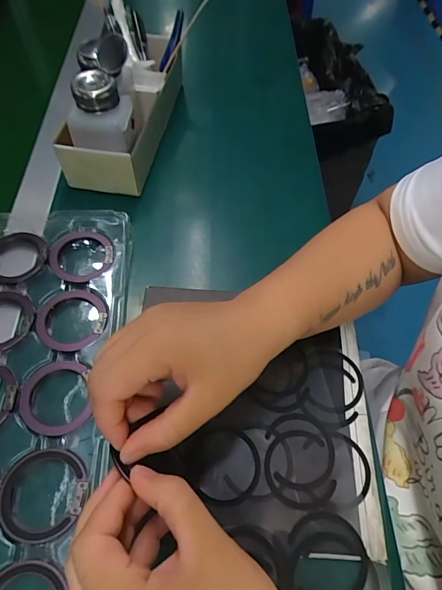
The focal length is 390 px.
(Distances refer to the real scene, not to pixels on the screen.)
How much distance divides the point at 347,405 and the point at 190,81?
464mm

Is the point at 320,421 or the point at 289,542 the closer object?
the point at 289,542

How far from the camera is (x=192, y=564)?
6.64 inches

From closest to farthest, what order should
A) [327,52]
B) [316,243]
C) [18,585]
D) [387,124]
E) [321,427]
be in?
[18,585], [321,427], [316,243], [387,124], [327,52]

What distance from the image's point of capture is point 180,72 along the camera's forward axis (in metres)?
0.496

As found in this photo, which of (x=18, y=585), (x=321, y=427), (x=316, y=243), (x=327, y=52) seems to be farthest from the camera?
(x=327, y=52)

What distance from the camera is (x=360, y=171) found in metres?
0.921

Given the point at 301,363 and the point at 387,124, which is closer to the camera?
the point at 301,363

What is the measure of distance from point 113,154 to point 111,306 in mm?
151

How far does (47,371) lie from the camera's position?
1.018 ft

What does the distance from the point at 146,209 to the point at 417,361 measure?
0.292 meters

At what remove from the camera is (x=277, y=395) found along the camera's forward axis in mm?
313

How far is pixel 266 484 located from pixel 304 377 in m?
0.088

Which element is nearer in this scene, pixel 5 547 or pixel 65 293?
pixel 5 547

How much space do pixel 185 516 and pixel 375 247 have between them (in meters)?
0.243

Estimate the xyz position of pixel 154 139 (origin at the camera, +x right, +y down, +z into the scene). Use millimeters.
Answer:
(-77, -180, 445)

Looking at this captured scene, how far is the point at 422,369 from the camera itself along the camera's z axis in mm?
263

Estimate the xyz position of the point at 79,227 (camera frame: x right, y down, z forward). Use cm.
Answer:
(-14.1, -6.7, 38.7)

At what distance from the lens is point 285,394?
0.314 meters

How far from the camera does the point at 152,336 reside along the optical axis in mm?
206

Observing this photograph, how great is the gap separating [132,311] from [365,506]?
0.242 metres

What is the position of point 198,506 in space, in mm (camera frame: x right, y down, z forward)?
(-11, 104, 190)

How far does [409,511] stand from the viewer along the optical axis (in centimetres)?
29.9
